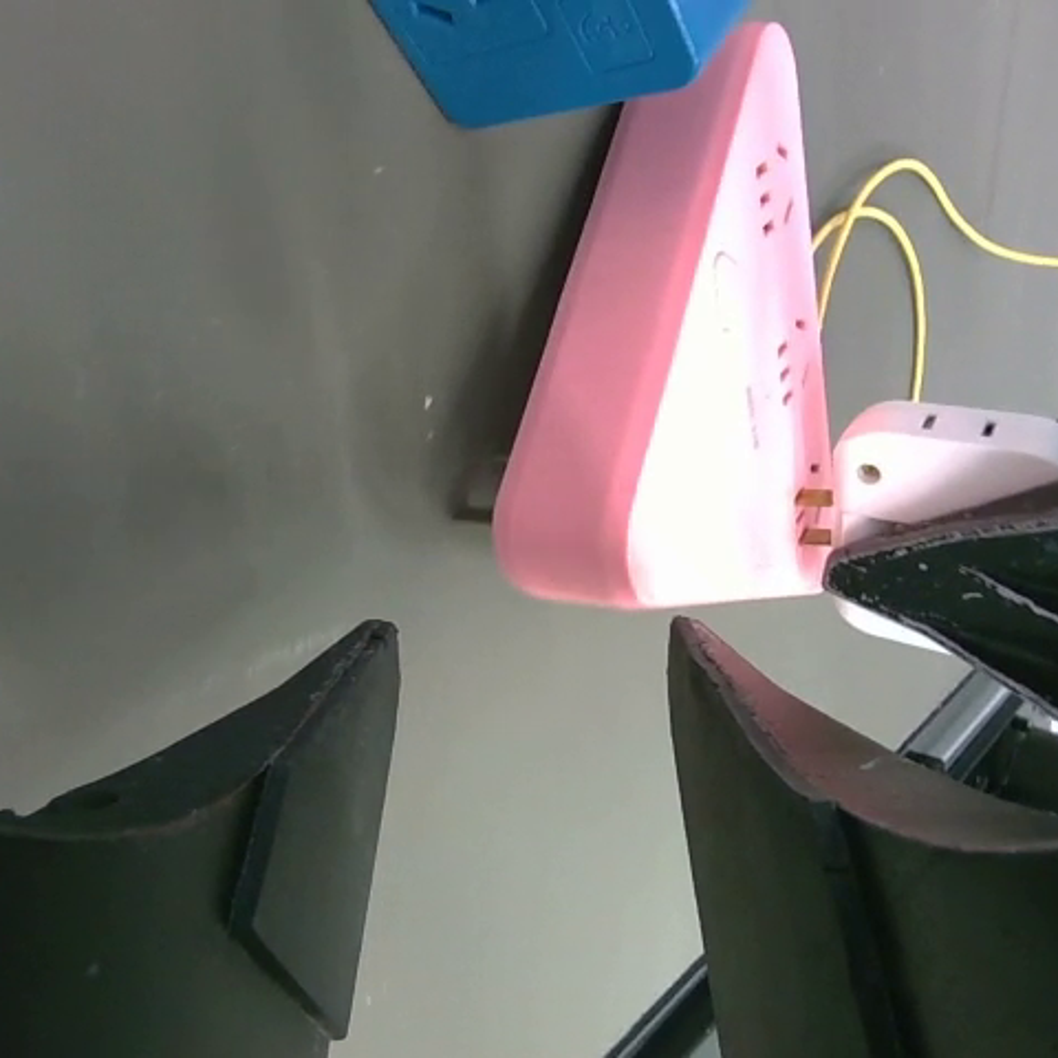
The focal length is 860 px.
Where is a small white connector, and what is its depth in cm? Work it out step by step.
Location: (913, 461)
Edge pixels: (938, 405), (967, 505)
Apparent span = sqrt((967 - 938)**2 + (505 - 405)**2) = 104 px
Actual span ~ 2.5 cm
Distance from the camera = focal length * actual span / apparent span = 860 * 2.5 / 104 = 20.7 cm
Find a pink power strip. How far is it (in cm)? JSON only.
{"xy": [668, 479], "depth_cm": 16.3}
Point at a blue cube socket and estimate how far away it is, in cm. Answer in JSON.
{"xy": [497, 60], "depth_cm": 14.7}
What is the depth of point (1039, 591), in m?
0.20
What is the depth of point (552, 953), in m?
0.25
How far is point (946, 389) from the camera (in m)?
0.38
